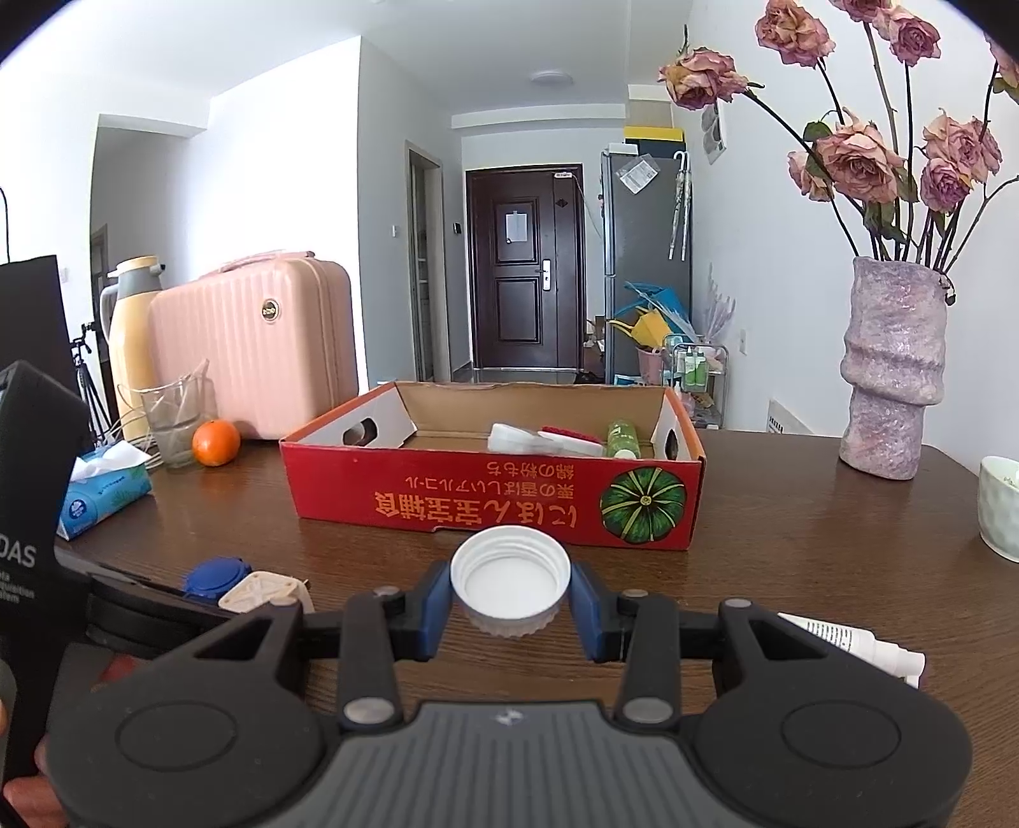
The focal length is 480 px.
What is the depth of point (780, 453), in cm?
49.6
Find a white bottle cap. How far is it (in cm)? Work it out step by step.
Position in the image: (509, 580)
Opposite edges: (461, 601), (568, 556)
Size in pixels = √((568 − 461)² + (601 − 556)²) = 116 px
Physical size ≈ 3.3 cm
Depth = focal length × physical size ÷ size in pixels = 480 × 3.3 ÷ 116 = 13.7 cm
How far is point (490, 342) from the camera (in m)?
4.827
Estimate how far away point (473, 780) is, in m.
0.044
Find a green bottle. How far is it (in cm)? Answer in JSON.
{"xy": [621, 437], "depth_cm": 46.3}
